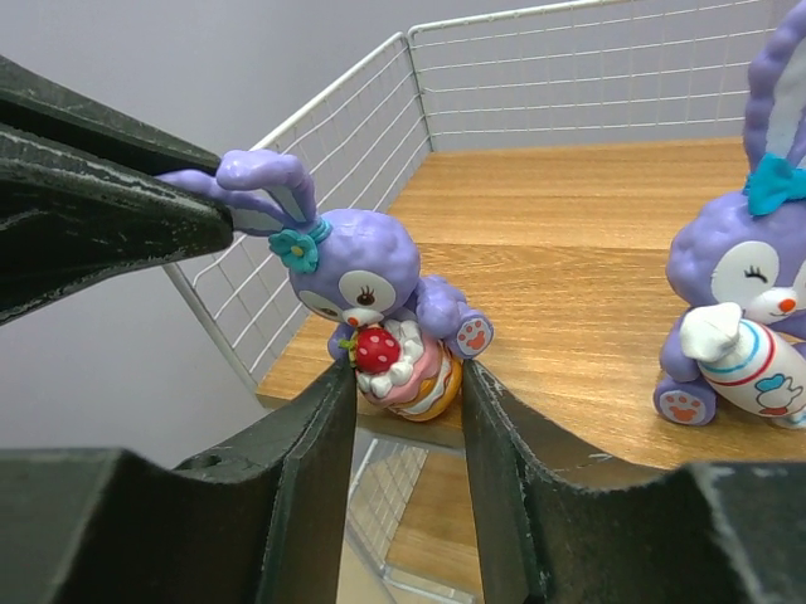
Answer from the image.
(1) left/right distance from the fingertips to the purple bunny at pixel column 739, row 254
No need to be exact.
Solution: Best guess: 7 centimetres right.
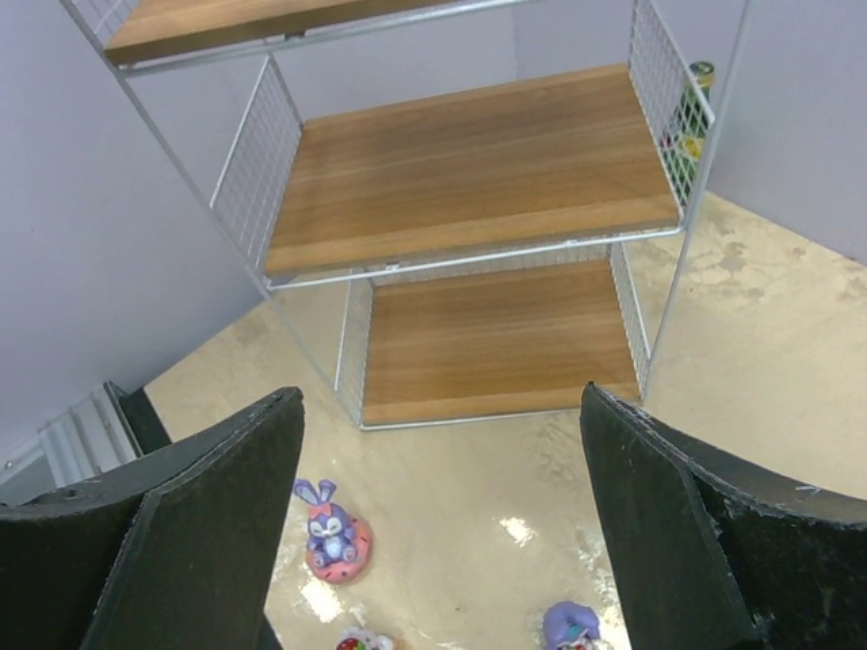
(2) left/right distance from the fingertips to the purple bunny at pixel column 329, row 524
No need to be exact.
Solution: Best guess: 10 centimetres left.
